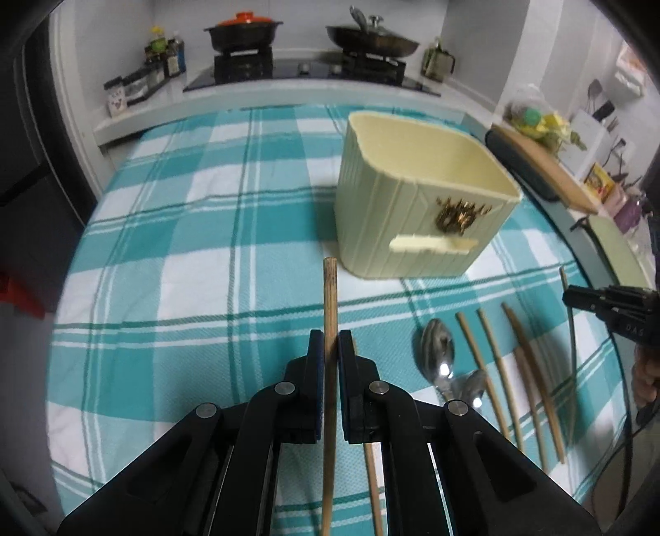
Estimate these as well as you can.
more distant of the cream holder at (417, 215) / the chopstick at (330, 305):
The cream holder.
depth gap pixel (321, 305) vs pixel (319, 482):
0.088m.
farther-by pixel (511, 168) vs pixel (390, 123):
0.221m.
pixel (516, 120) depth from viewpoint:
0.580m.
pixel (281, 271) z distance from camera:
0.250m.
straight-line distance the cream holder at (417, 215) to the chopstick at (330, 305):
0.105m.
